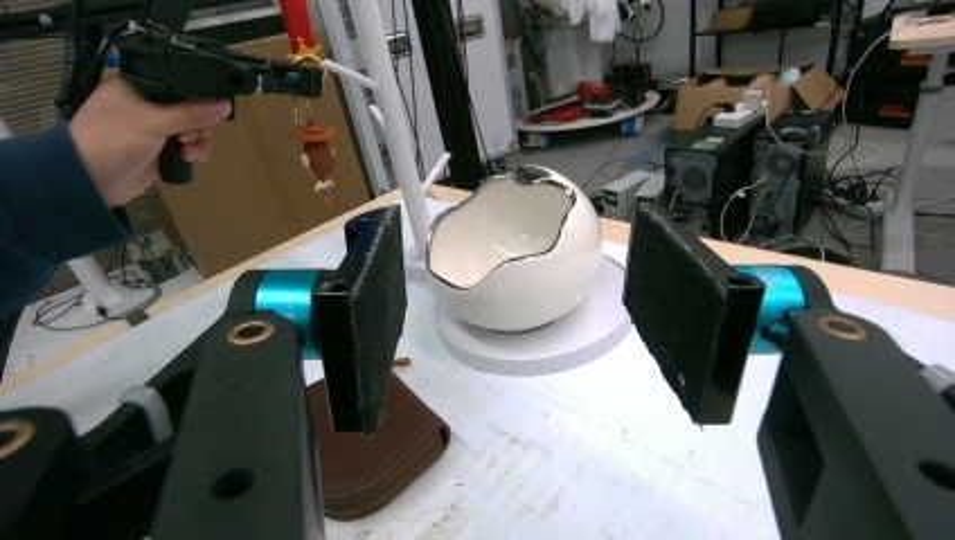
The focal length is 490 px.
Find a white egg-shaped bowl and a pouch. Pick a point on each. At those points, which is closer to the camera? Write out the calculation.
White egg-shaped bowl: at (514, 241), depth: about 41.8 cm
Pouch: at (372, 466), depth: about 27.3 cm
Depths: 27.3 < 41.8
Closer: pouch
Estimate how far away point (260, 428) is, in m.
0.057
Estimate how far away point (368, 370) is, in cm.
8.7
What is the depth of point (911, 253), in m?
1.281
